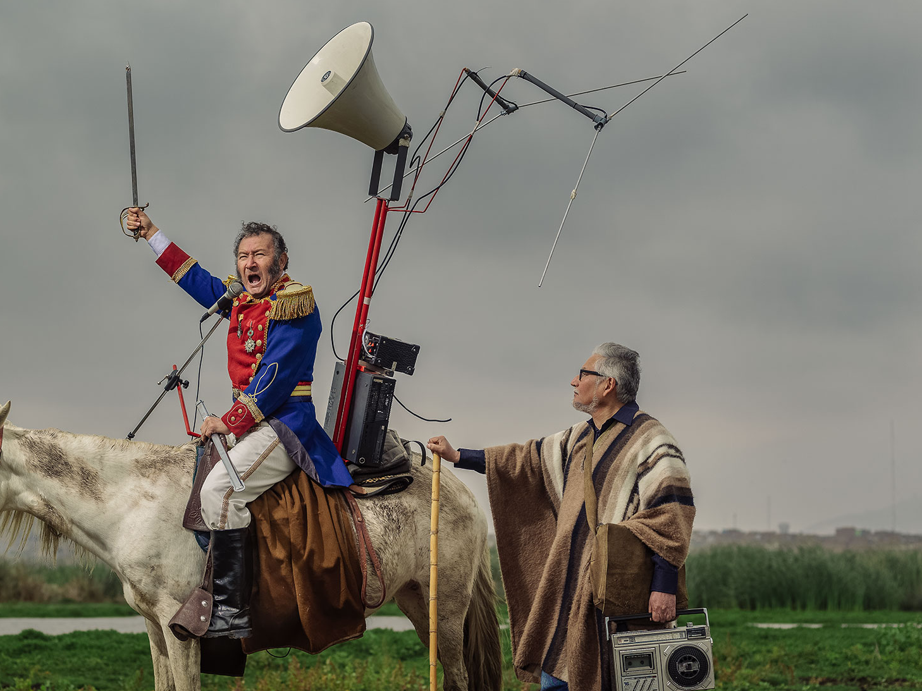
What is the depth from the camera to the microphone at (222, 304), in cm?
573.0
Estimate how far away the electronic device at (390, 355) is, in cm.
579.7
